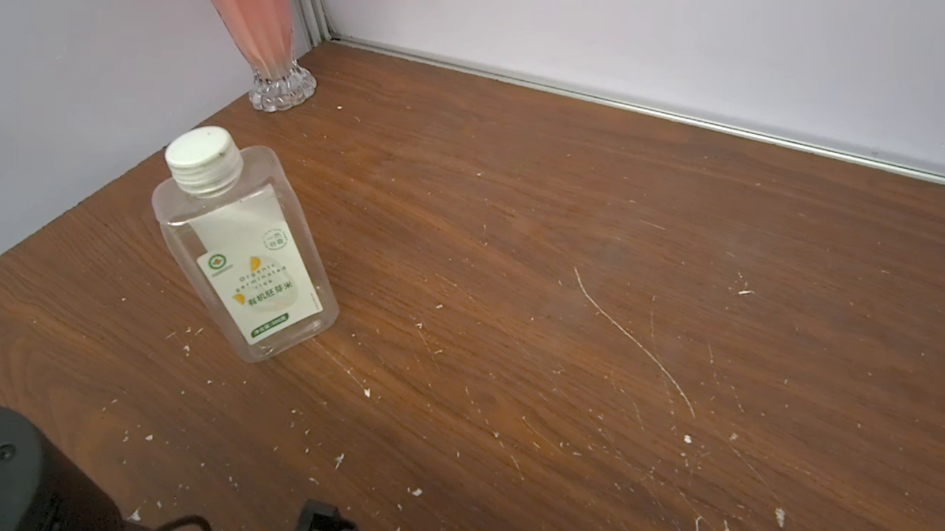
<question>What's the depth of the white ribbed bottle cap in this frame? I need it in inches. A rough figure will do. Return JSON.</question>
<answer>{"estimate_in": 12}</answer>
<question>How about the white ribbed bottle cap, does it exceed 0.9 in across? Return JSON.</question>
<answer>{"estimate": true}</answer>
